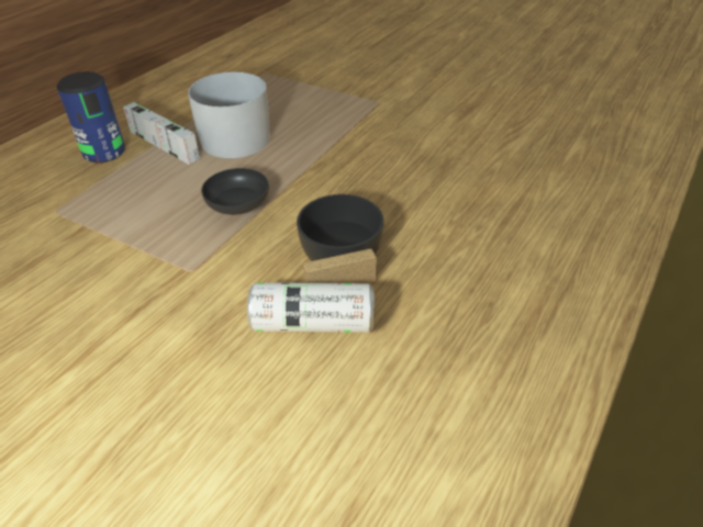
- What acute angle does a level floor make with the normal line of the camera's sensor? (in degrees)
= 43
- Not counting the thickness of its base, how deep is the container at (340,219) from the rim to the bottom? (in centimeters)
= 3.9
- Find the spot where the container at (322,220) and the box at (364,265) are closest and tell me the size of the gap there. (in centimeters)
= 0.5
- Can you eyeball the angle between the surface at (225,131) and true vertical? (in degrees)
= 1
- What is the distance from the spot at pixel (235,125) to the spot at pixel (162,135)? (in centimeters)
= 12.5
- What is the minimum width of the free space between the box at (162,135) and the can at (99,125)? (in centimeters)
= 2.9
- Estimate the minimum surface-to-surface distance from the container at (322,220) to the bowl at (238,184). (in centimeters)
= 7.1
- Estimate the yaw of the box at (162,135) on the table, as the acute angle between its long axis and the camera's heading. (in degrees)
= 49
